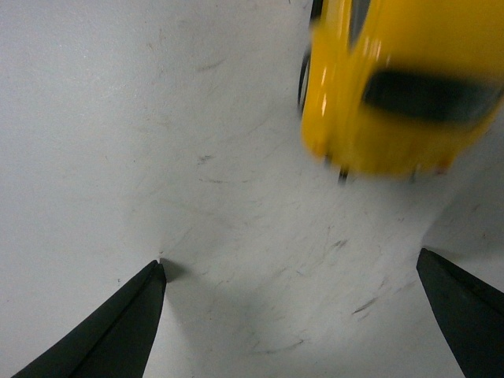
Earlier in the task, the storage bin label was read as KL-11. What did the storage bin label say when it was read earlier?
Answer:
The storage bin label said KL-11.
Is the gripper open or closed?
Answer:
The gripper is open, with a wide gap between its two fingers.
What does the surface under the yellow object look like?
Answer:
It is a pale grey surface with dark scuffs and scratches.
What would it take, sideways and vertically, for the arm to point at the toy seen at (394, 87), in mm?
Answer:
19 millimetres to the right, 57 millimetres up
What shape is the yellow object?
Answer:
It is boxy with rounded corners, like a small toy vehicle.
